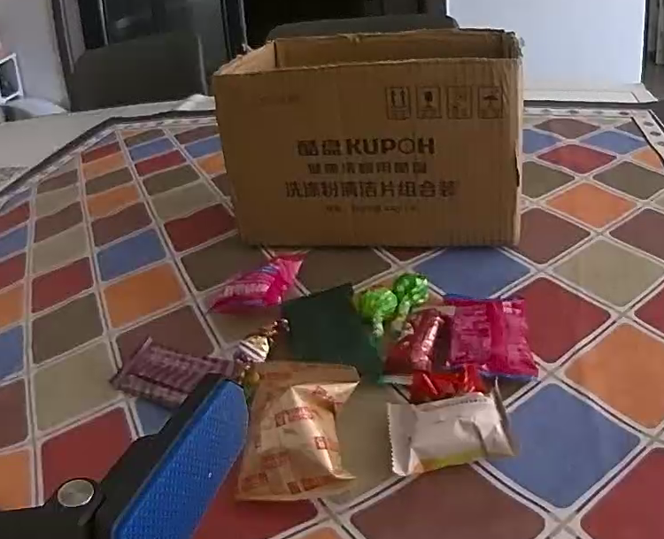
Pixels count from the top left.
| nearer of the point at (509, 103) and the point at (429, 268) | The point at (509, 103) |
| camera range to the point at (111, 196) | 24.5 inches |
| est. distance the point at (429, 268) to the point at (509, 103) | 5.4 inches |
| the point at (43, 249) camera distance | 21.1 inches |
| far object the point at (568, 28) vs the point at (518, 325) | The point at (568, 28) |
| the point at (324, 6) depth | 131.9 inches |
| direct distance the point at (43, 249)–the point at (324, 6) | 129.9 inches |
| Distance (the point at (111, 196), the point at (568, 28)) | 52.7 inches |
